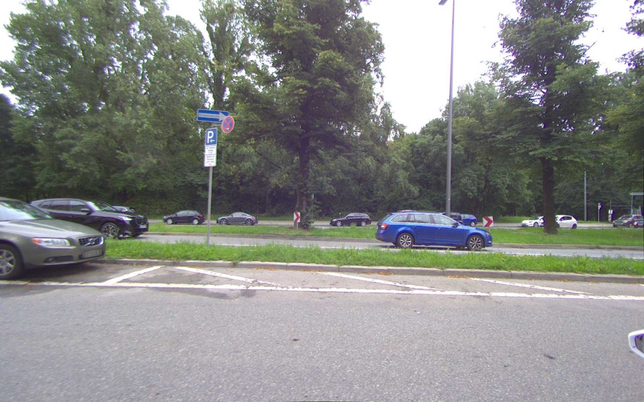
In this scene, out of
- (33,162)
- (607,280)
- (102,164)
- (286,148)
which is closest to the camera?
(607,280)

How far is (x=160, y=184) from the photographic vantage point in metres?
39.6

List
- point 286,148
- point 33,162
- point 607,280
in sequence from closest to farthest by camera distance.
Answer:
1. point 607,280
2. point 286,148
3. point 33,162

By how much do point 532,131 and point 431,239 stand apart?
601 inches

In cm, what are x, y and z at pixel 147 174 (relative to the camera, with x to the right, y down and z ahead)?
(-2068, -326, 3861)

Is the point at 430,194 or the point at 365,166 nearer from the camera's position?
the point at 365,166

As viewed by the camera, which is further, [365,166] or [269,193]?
[269,193]

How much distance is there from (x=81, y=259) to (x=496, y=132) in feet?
76.3

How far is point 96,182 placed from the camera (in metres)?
39.3

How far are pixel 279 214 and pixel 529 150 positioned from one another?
30275 millimetres

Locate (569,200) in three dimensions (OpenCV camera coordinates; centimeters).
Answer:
(5100, -57, 6877)

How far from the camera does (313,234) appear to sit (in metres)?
16.3

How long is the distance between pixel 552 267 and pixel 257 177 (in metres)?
45.2

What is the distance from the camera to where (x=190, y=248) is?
7969mm

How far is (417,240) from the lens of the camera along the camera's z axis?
12.9m

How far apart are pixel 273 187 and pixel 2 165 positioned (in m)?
31.2

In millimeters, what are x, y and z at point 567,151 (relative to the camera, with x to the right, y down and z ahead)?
(13867, -2865, 18870)

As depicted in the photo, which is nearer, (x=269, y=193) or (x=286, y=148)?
(x=286, y=148)

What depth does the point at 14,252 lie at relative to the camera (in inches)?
228

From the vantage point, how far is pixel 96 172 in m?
36.6

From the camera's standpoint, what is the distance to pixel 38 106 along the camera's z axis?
34.6 meters

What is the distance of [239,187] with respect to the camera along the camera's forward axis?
4535cm

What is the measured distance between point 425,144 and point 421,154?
2.93 metres
